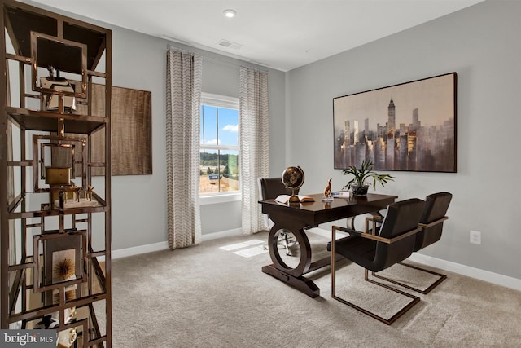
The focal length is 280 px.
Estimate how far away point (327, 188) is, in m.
3.031
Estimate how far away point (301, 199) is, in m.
2.766
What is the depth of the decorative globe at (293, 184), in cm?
269.3
